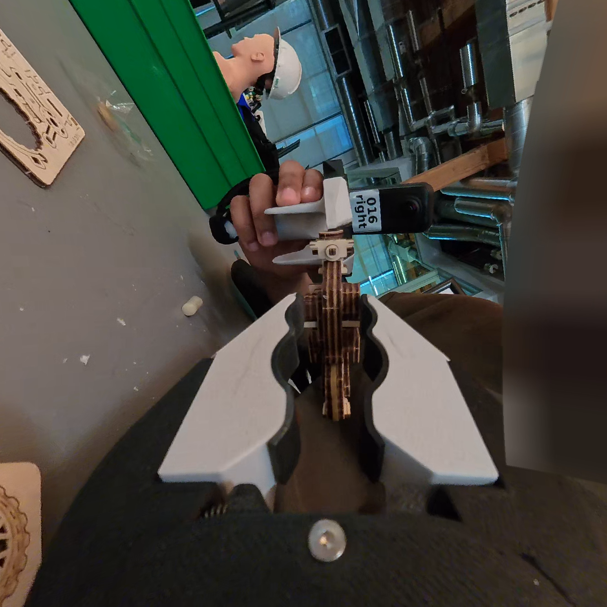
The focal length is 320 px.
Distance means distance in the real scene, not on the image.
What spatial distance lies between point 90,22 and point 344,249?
0.379m

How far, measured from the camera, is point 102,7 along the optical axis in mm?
341

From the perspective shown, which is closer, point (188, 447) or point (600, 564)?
point (600, 564)

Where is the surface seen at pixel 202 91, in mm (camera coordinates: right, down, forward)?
(-110, -235, 385)

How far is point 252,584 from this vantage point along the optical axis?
0.142 feet

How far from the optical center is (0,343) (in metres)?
0.110

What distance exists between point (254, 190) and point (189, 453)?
22.8 cm

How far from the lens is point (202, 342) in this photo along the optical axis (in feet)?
0.831

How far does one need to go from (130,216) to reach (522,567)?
0.885 feet

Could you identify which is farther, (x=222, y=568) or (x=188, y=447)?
(x=188, y=447)

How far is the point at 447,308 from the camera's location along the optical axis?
34.5 centimetres

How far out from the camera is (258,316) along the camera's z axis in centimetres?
42.7

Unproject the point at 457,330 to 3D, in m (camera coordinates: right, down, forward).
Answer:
(0.164, 0.030, 0.317)

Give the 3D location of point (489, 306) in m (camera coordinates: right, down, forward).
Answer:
(0.212, 0.004, 0.340)

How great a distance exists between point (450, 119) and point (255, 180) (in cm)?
441.2

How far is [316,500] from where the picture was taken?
0.722 feet

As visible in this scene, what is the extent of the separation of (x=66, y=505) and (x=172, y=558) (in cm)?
8.1

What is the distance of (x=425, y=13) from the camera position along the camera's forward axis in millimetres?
3689

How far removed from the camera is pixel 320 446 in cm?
27.0

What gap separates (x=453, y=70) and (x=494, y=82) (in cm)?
157.2
